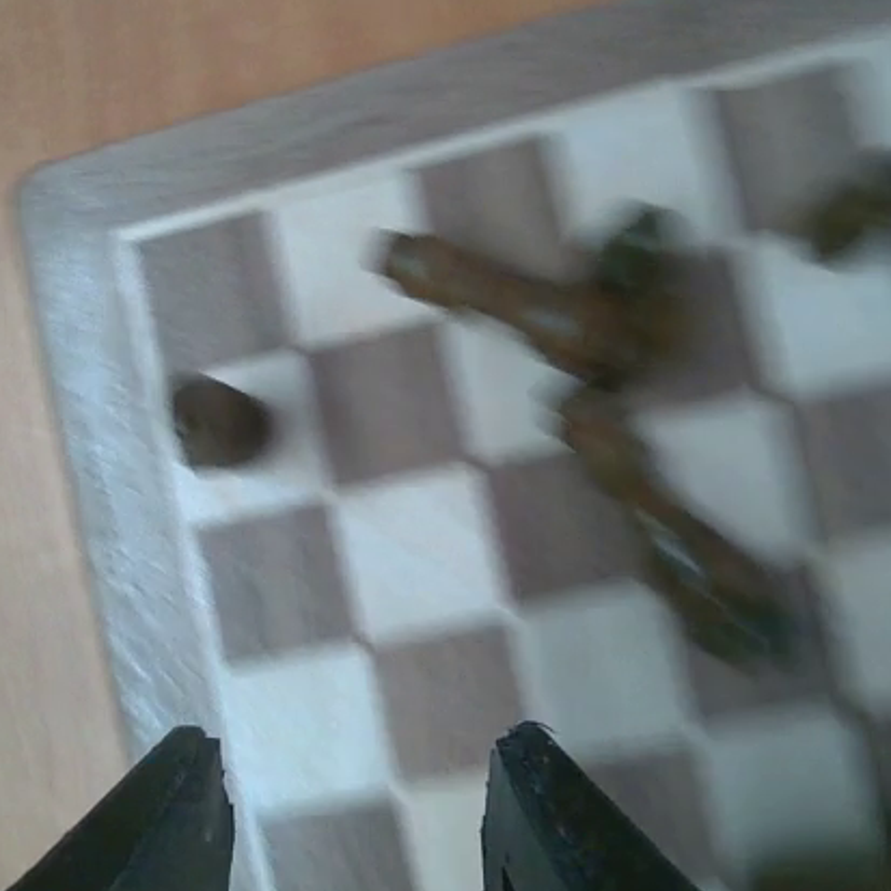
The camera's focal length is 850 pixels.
[INFO] gripper move to the dark pawn seen at (223, 426) (L/R, U/D, F/B) (m; count right and up and forward as positive): (-0.023, +0.017, +0.060)
